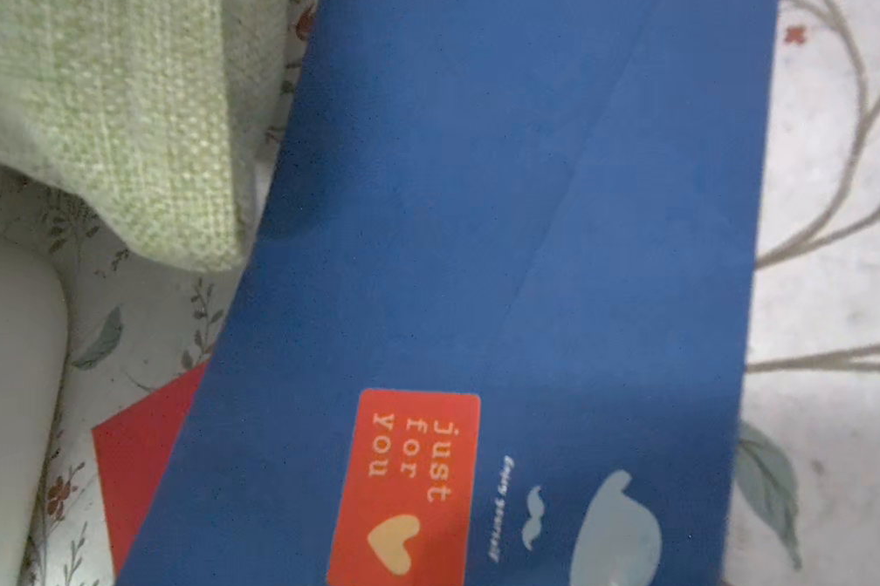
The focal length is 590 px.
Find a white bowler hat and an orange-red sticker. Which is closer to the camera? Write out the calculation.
White bowler hat: at (616, 542), depth ≈ 10.4 cm
Orange-red sticker: at (405, 498), depth ≈ 12.4 cm
Compare the depths: 10.4 < 12.4
Closer to the camera: white bowler hat
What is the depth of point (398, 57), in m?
0.15
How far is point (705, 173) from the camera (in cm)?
11.1
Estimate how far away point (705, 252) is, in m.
0.11
